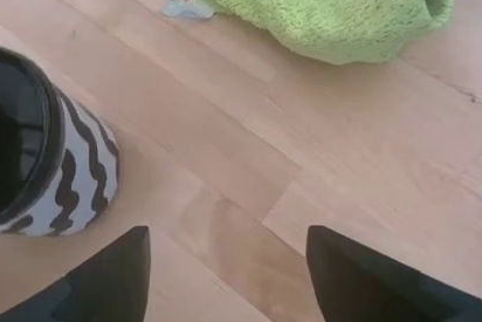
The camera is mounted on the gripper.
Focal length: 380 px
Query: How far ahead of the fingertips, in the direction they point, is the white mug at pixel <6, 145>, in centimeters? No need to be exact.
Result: 10 cm
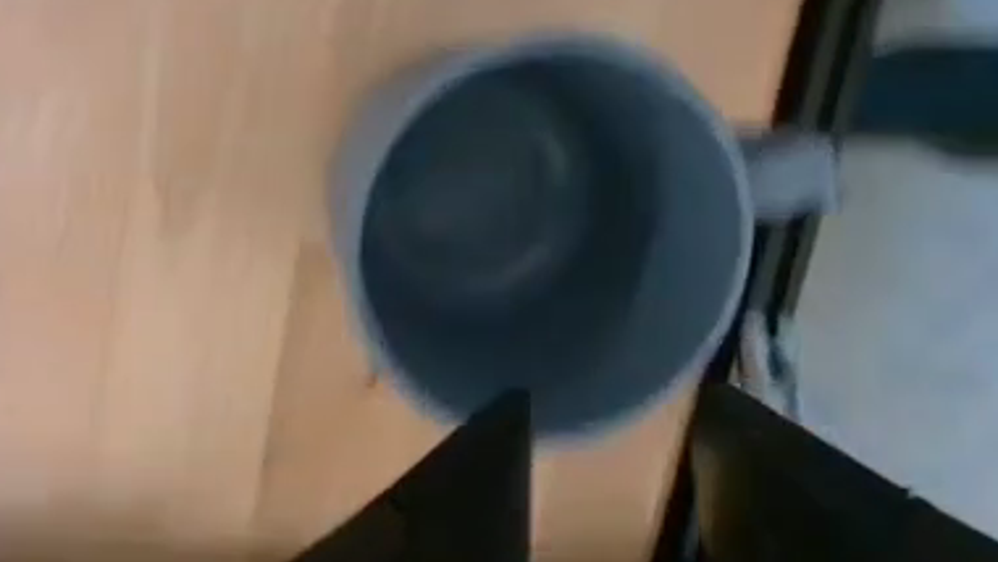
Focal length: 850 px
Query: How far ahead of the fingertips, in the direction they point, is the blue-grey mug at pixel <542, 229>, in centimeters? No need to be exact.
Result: 16 cm
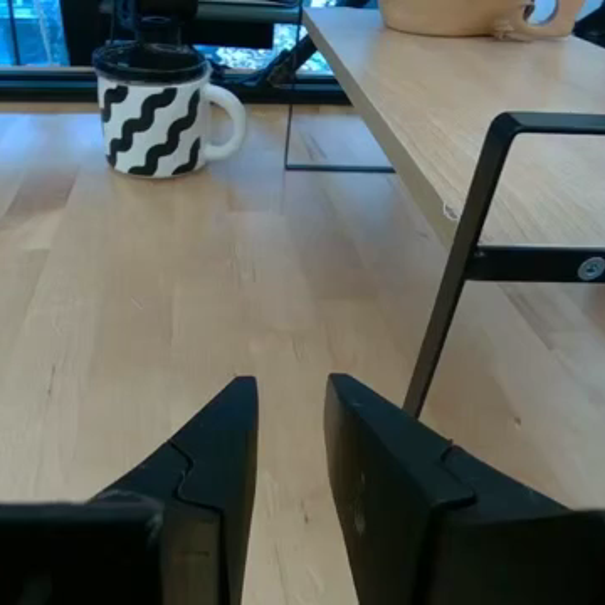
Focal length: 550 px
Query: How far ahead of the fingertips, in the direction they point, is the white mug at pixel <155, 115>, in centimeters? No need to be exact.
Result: 42 cm
